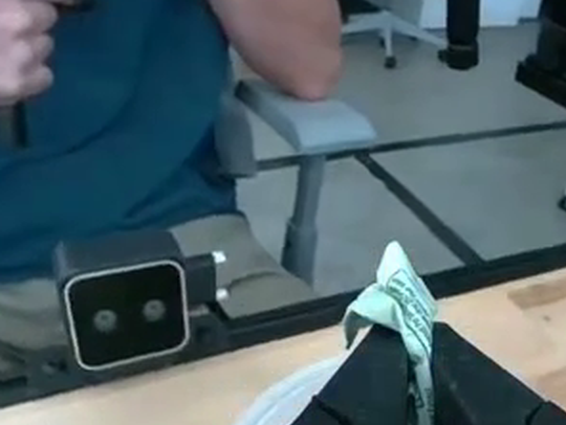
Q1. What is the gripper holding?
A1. It is holding a crumpled pale green and white wrapper or packet.

Q2. Less than 20 cm from the camera: is that where the green-white packet at column 392, row 311 is? Write 1 for yes and 0 for no.
A2. 1

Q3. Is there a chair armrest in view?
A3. Yes, a grey armrest is visible with a person's elbow on it.

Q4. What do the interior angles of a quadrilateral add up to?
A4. 360 degrees

Q5. Camera-to-spot at pixel column 79, row 380 range?
A5. It's about 25.4 cm away.

Q6. Next: the spot at pixel column 27, row 324 or the spot at pixel column 6, row 106, which is closer to the camera?
A6. The spot at pixel column 6, row 106 is nearer.

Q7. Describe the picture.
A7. A black gripper works over a light wooden table, with a boxy black camera-like device nearby and a seated person in a blue top beyond the table's edge.

